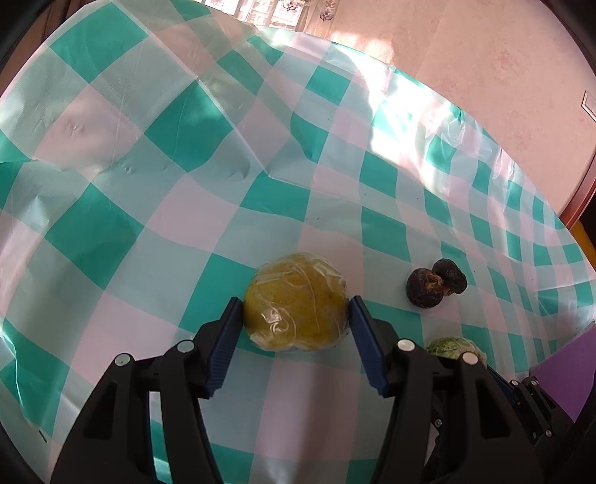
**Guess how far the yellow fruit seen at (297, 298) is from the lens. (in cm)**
The yellow fruit seen at (297, 298) sits about 10.4cm away.

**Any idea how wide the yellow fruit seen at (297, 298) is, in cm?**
Looks like 5.2cm.

